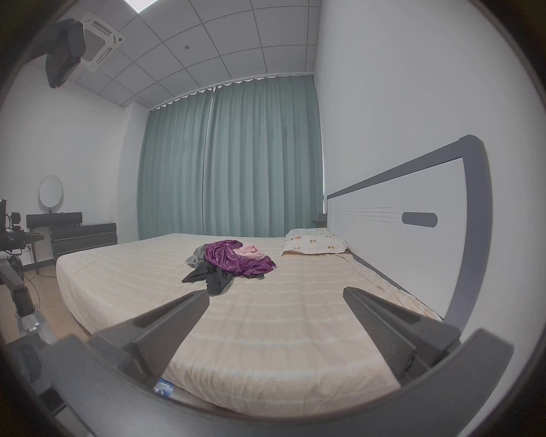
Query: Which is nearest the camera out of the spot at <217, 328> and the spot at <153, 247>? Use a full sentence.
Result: Between the spot at <217, 328> and the spot at <153, 247>, the one more in the foreground is the spot at <217, 328>.
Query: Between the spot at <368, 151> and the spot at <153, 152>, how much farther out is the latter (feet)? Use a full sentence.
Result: The front-to-back separation from the spot at <368, 151> back to the spot at <153, 152> is 5.0 feet.
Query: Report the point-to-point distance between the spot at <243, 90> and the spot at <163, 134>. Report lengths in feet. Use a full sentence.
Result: The direct distance between the spot at <243, 90> and the spot at <163, 134> works out to 5.4 feet.
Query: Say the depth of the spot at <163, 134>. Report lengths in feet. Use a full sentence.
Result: From the viewpoint of this photo, the spot at <163, 134> is 6.9 feet away.
